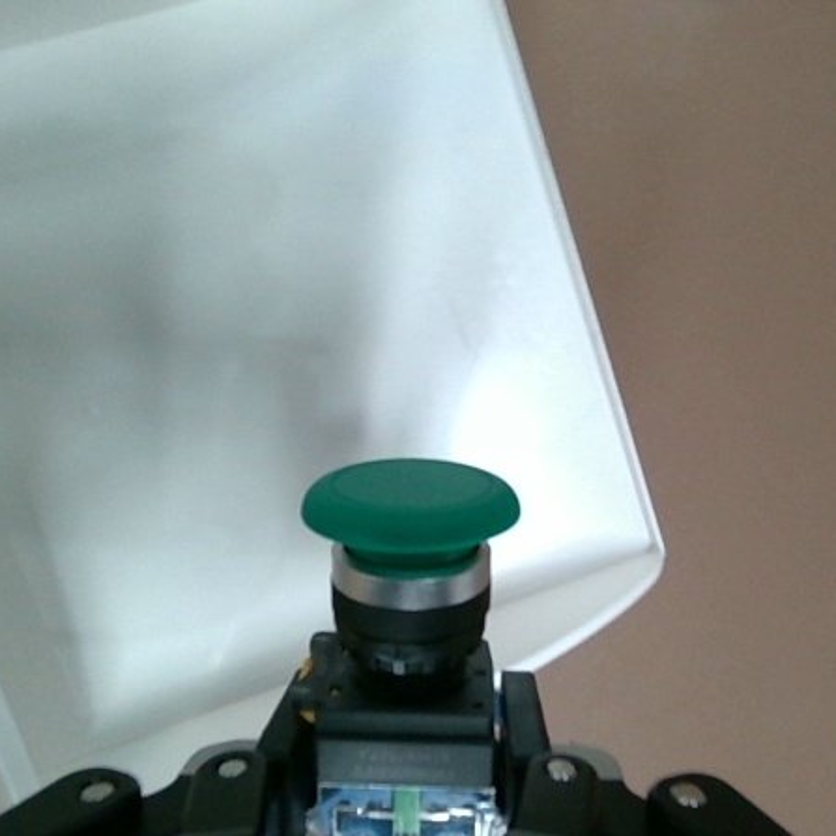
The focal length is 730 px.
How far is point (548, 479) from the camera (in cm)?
28.9
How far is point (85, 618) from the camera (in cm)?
26.8
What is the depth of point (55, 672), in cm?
26.7
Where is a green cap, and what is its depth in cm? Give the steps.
Pixel: (406, 515)
Edges: (303, 518), (517, 518)
Size in the image = 517 - 303 = 214 px
Physical size ≈ 3.8 cm
Depth = focal length · physical size / size in the image = 730 · 3.8 / 214 = 13.0 cm
